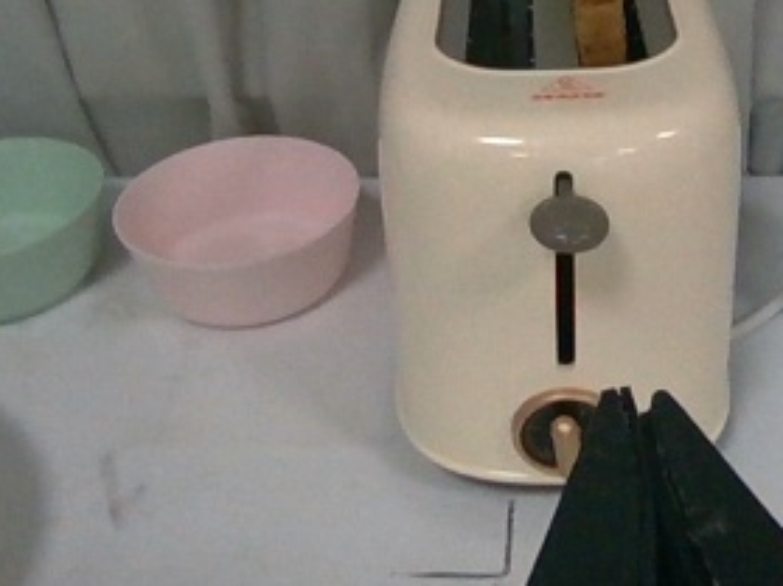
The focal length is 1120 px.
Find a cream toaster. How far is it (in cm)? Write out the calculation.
Position in the image: (559, 197)
Opposite edges: (383, 201), (736, 201)
Size in pixels = 736 − 383 = 353 px
True size ≈ 12.2 cm
Depth = focal length × true size ÷ size in pixels = 1120 × 12.2 ÷ 353 = 38.7 cm
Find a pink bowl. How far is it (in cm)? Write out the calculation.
Position in the image: (234, 225)
Opposite edges: (123, 240), (352, 224)
Size in pixels = √((352 − 123)² + (240 − 224)²) = 230 px
True size ≈ 11.2 cm
Depth = focal length × true size ÷ size in pixels = 1120 × 11.2 ÷ 230 = 54.5 cm
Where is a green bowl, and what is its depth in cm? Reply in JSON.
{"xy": [4, 220], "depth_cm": 59.6}
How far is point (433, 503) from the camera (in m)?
0.430
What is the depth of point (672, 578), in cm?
7.9
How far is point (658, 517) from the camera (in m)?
0.080
